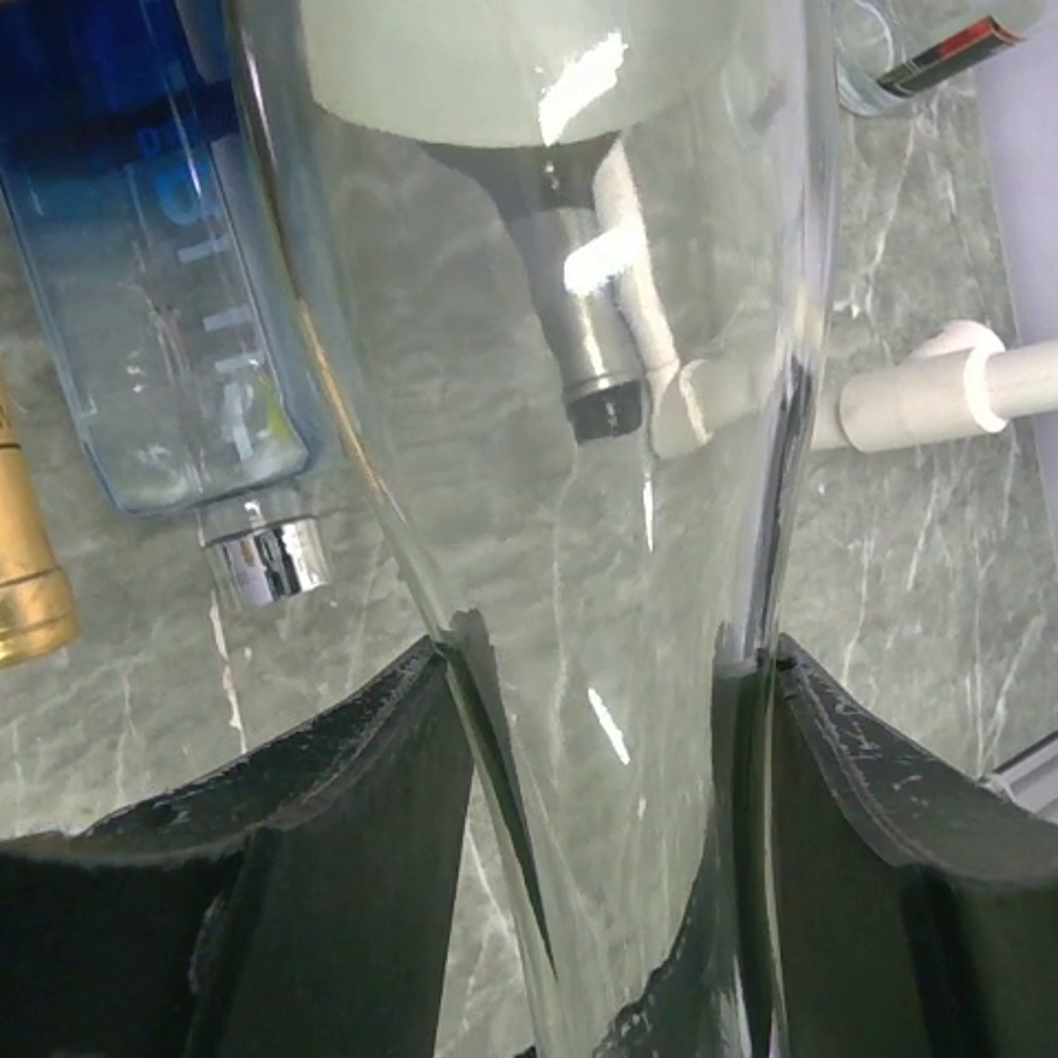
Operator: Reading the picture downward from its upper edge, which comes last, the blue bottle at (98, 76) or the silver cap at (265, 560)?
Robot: the silver cap
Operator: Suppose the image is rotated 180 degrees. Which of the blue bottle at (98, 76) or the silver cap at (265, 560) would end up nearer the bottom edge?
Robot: the blue bottle
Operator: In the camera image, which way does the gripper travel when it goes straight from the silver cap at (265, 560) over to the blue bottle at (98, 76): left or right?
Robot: left
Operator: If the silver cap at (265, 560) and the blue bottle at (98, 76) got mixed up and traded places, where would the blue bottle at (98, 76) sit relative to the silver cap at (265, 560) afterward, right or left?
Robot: right
